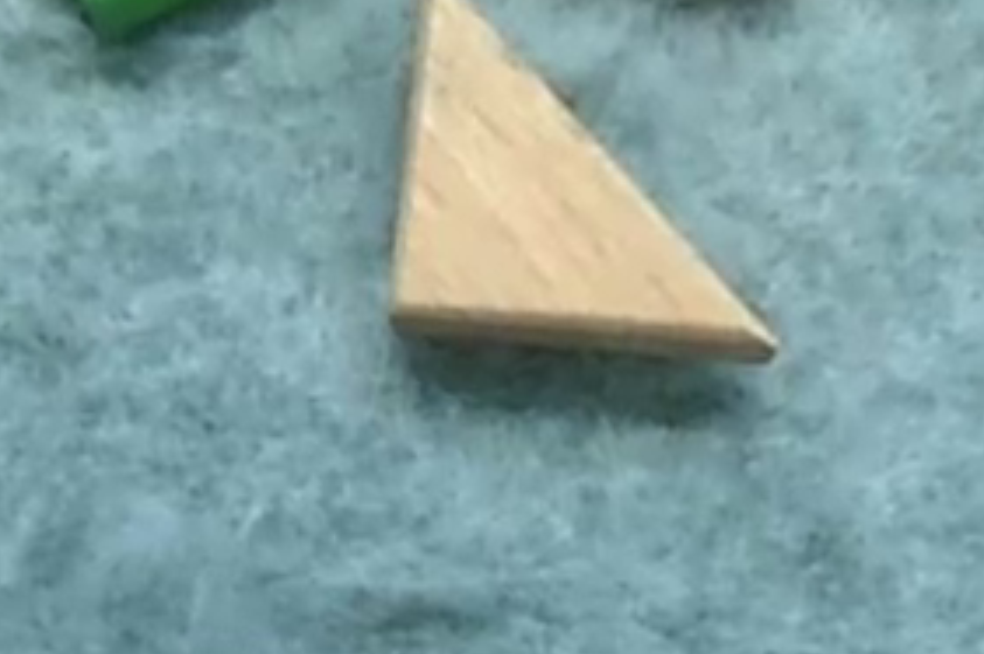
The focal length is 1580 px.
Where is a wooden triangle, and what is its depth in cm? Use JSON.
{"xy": [537, 243], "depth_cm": 14.3}
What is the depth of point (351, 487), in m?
0.149
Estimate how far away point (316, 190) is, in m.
0.155
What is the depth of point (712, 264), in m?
0.153
